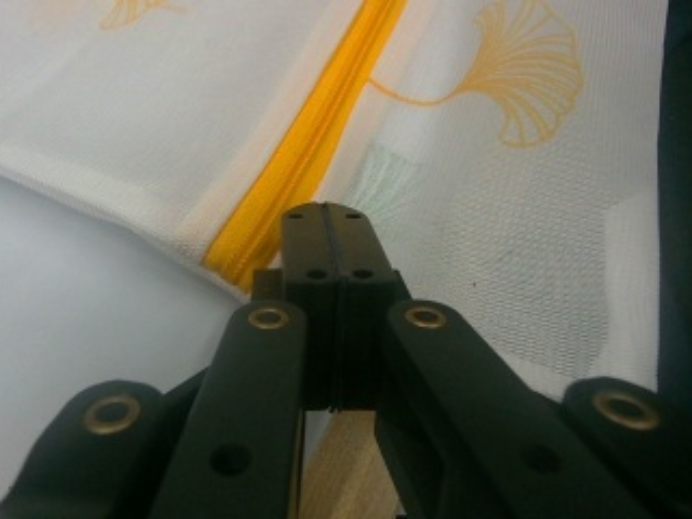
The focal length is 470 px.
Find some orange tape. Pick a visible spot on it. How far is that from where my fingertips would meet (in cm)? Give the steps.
Where the fingertips would meet: at (310, 239), depth ≈ 10.8 cm
Orange tape: at (318, 130), depth ≈ 12.5 cm
Forward = object depth − fingertip depth = 12.5 − 10.8 = 1.7 cm
Right of the fingertips ≈ 0.3 cm
Down from the fingertips ≈ -3.0 cm
Straight-line distance = √(forward² + right² + down²) = √(1.7² + 0.3² + (-3.0)²) = 3.5 cm
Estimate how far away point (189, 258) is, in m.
0.102
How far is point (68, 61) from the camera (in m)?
0.136
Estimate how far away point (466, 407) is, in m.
0.057
